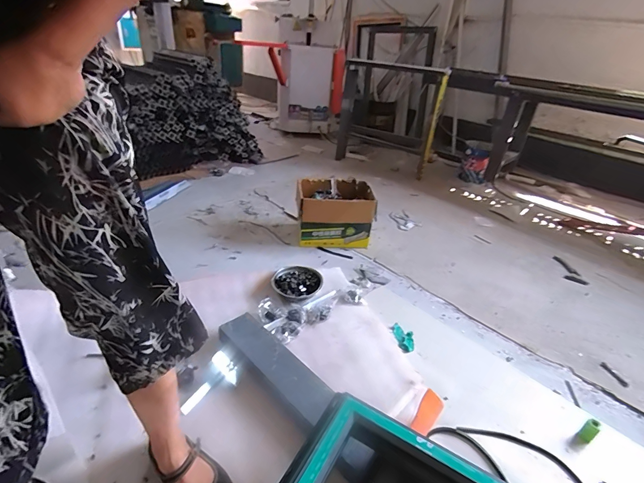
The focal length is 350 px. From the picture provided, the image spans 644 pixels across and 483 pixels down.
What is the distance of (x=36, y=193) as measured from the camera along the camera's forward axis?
0.42m

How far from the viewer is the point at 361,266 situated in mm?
1470

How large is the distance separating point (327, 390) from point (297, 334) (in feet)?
0.82

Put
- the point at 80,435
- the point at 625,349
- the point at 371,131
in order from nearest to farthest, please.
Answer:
the point at 80,435, the point at 625,349, the point at 371,131

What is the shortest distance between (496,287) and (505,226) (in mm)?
693

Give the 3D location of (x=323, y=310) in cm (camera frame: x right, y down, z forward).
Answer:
(0.4, 22.9, 116.5)

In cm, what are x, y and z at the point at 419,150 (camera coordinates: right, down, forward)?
(71.3, -66.6, 254.5)

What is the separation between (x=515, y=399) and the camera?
3.168ft

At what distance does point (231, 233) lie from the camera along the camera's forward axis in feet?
5.27

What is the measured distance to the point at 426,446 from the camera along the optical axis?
638 mm

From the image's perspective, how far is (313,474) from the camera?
0.58 meters

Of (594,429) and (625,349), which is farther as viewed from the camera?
(625,349)

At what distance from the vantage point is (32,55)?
323 millimetres

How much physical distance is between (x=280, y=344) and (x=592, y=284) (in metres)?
1.37

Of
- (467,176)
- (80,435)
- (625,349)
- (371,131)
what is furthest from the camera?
(371,131)

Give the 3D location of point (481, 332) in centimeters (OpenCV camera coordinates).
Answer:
(54.8, 31.2, 120.0)

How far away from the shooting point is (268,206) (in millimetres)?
1908

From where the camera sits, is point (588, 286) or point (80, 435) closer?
point (80, 435)

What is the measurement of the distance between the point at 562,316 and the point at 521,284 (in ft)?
0.65

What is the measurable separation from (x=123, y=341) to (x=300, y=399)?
1.501ft

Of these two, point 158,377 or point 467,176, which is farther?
point 467,176

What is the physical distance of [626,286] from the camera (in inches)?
60.09

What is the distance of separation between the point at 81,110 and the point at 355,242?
48.87 inches
